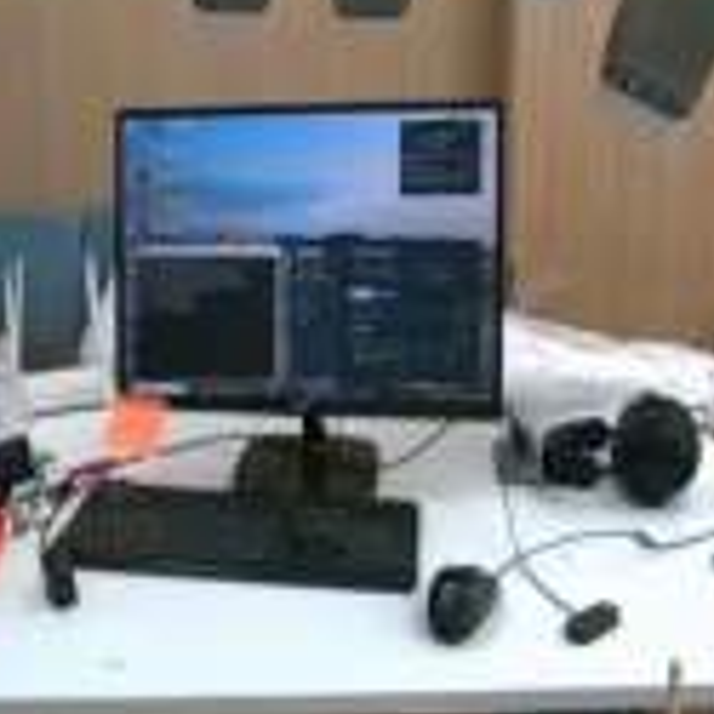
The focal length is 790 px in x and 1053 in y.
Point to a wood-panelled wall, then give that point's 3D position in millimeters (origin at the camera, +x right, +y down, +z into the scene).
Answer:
(556, 214), at (656, -358, 2596)

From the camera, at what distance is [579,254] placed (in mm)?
2620

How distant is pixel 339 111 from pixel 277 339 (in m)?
0.253

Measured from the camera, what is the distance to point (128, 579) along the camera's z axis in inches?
35.87

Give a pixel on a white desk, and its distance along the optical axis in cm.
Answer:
(214,642), 81.9 cm

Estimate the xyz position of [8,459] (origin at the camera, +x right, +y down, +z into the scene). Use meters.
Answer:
(-0.487, 0.108, 1.078)

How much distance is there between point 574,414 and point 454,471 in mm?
189

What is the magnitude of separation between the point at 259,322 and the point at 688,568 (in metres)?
0.584

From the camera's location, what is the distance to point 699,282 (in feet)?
8.814

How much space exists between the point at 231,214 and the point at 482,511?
0.457 meters

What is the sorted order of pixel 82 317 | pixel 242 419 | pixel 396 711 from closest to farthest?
pixel 396 711, pixel 242 419, pixel 82 317

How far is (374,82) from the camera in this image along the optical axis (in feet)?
8.838

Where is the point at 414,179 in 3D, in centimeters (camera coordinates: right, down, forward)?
(7.6, -18.1, 105.4)

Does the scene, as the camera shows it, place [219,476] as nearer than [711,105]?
Yes

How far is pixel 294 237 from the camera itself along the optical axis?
3.531 feet

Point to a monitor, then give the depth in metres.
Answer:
(311, 271), 1.078 metres

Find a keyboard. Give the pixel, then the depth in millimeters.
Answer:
[242, 534], 968 millimeters

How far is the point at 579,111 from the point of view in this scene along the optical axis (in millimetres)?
2548

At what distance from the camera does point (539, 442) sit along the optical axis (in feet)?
3.825

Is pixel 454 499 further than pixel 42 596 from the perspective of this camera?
Yes

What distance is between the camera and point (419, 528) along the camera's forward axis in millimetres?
1012

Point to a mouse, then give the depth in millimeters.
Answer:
[465, 602], 825 millimeters
